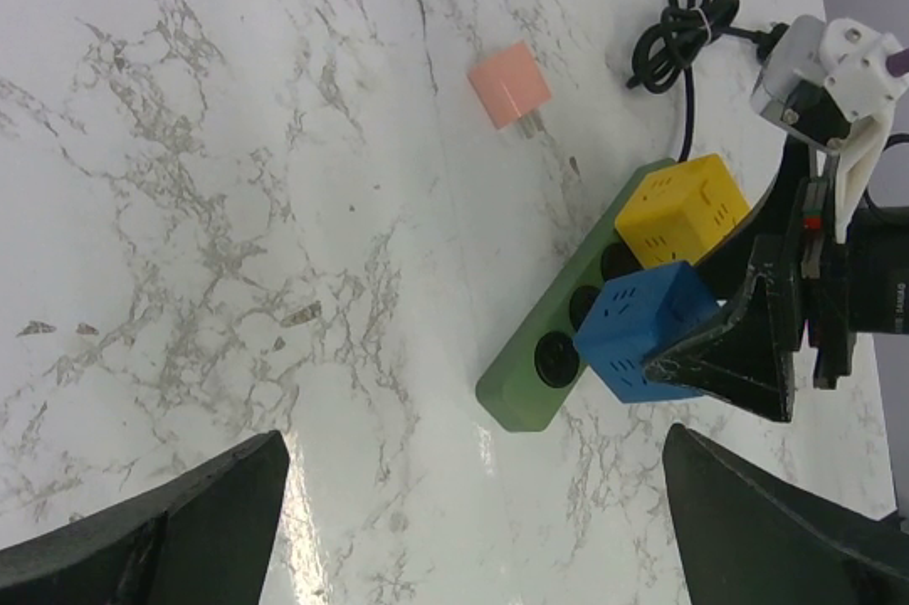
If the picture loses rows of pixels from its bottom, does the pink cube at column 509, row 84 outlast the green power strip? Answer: yes
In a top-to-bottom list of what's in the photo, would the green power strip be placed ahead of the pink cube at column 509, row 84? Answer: no
